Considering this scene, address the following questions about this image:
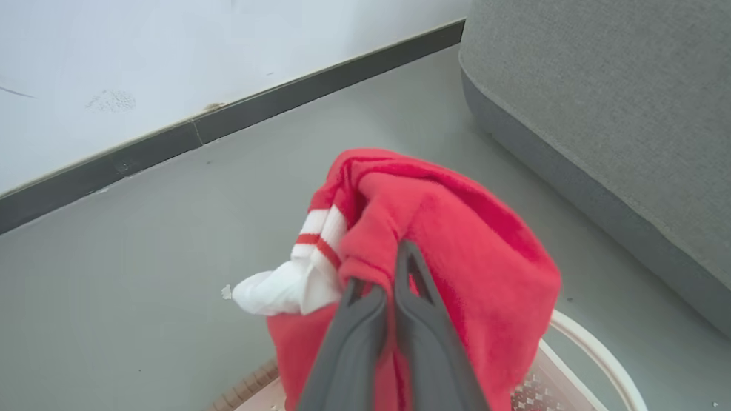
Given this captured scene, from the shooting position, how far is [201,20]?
0.415 m

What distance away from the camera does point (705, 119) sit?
0.829ft

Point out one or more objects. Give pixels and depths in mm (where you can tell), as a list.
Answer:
- dark baseboard [145, 149]: 483 mm
- red clothing [470, 255]

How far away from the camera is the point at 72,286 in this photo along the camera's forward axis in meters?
0.404

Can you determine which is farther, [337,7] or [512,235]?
[337,7]

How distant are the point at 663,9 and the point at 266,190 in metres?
0.443

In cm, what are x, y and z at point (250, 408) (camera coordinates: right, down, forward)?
(-6.6, 11.8, 21.6)

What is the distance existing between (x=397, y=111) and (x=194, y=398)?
0.451 metres

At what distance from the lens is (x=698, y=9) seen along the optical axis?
23.3 cm

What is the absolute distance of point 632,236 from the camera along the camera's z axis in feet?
1.232

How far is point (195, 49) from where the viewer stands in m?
0.435

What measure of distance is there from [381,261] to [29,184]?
1.693ft

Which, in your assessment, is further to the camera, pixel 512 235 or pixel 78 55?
pixel 78 55

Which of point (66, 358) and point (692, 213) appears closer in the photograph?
point (692, 213)

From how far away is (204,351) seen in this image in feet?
1.205

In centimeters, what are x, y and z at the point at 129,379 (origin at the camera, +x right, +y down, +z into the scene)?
(-22.0, 16.3, 35.3)

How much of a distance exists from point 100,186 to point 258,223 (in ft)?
0.694

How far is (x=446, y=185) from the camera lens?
0.110 m
